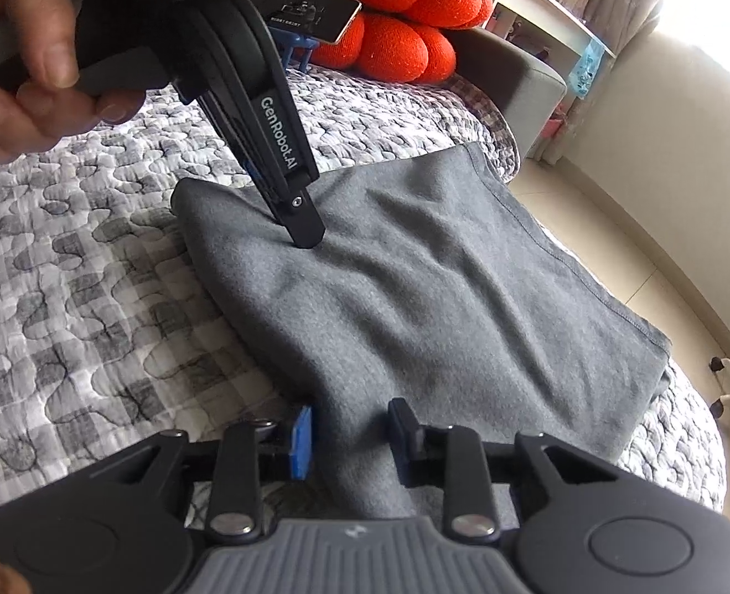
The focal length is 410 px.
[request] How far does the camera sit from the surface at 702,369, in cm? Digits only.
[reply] 121.9
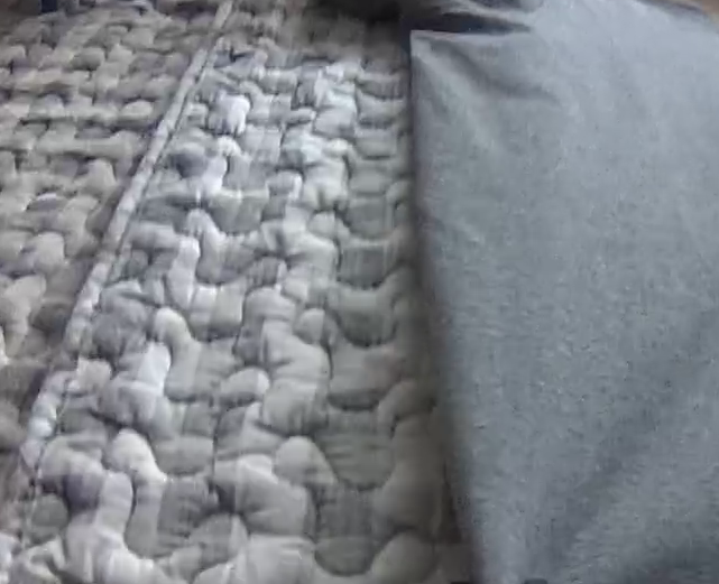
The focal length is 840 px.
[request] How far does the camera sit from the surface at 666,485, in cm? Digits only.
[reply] 19.3
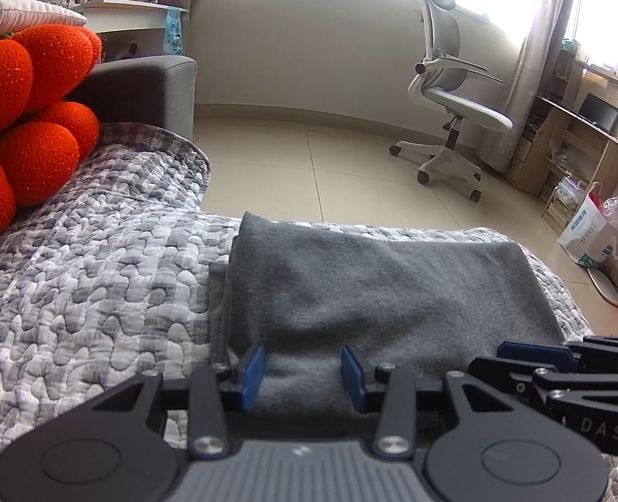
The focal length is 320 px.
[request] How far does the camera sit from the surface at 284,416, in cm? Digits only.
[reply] 13.1
